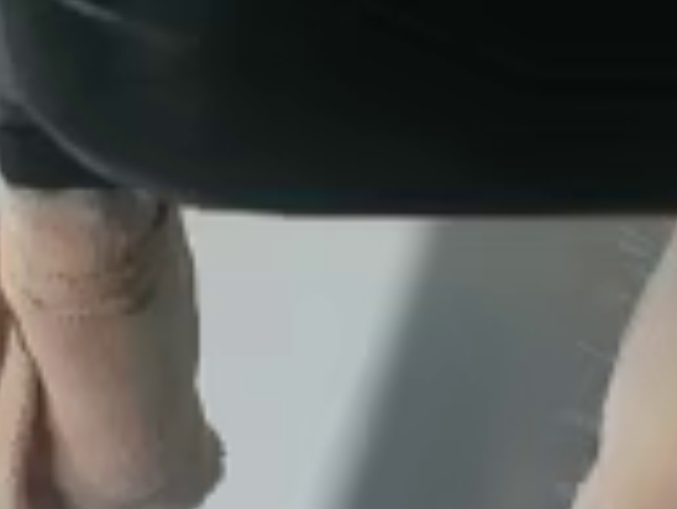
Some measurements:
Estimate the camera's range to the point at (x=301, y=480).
35 centimeters
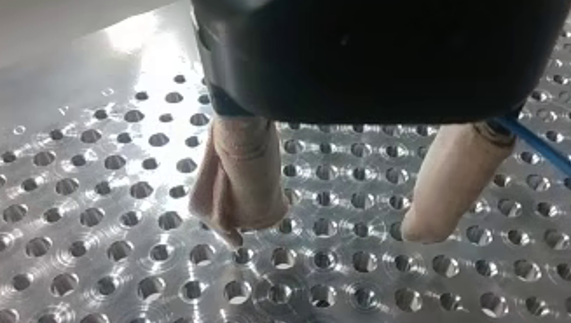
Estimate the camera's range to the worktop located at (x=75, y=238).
19 centimeters
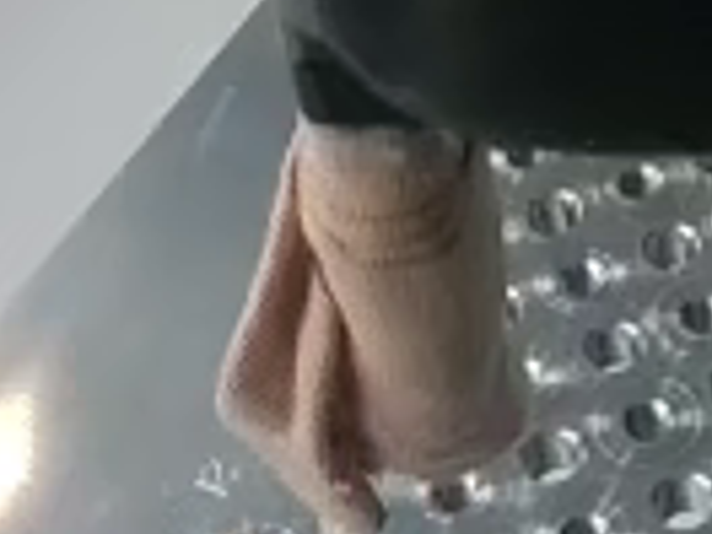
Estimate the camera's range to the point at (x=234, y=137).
28 centimeters
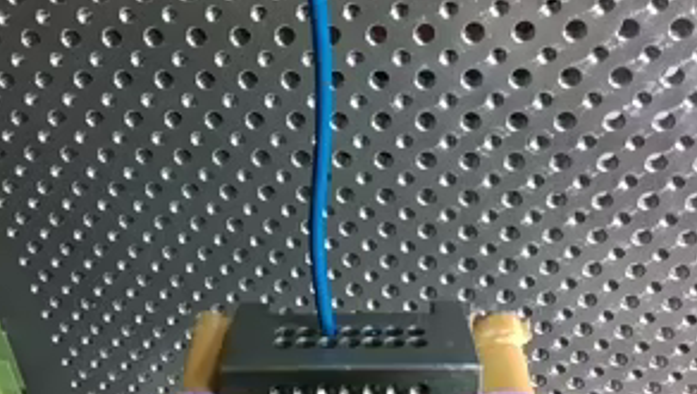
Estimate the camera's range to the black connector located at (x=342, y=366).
11 centimeters
